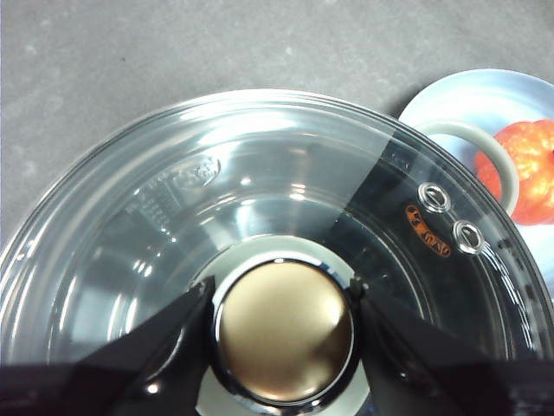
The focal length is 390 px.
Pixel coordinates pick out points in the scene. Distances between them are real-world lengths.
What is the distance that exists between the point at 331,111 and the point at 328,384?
0.136m

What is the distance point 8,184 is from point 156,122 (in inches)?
8.83

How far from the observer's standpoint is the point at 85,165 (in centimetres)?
18.4

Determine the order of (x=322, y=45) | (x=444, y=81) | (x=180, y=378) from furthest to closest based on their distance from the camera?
(x=322, y=45), (x=444, y=81), (x=180, y=378)

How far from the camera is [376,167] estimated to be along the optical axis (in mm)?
198

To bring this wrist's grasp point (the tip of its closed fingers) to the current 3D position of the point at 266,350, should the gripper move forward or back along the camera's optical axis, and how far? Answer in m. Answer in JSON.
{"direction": "back", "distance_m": 0.029}

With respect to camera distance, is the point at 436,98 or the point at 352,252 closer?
the point at 352,252

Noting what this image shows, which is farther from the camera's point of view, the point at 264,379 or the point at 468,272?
the point at 468,272

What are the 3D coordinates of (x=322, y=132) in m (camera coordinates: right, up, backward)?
(0.020, 0.039, -0.199)

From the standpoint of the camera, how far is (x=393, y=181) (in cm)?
19.5

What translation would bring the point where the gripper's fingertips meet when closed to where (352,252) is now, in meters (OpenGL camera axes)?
(0.035, 0.005, -0.066)

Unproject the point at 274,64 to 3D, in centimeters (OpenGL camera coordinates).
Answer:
(-0.8, 13.9, -38.1)

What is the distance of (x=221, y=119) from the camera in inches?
7.71

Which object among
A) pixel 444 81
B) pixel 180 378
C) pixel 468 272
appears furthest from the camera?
pixel 444 81

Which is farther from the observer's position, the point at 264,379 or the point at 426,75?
the point at 426,75

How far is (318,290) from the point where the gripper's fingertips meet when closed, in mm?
27

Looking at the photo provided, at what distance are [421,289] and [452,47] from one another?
30.1 centimetres

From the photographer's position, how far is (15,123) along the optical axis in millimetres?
352

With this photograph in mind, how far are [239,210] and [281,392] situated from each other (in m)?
0.114

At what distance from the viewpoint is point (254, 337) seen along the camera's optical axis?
105mm

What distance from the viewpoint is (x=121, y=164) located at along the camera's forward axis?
0.617ft

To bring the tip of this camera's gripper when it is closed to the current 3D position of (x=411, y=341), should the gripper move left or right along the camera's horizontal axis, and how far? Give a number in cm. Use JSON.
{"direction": "right", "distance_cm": 2.8}

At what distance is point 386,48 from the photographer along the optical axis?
0.391 m

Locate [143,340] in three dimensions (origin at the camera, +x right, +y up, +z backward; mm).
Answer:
(-31, -29, -88)

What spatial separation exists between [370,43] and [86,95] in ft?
0.904

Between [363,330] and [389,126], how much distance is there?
0.118m

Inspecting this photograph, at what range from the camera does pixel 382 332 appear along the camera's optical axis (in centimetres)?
9.9
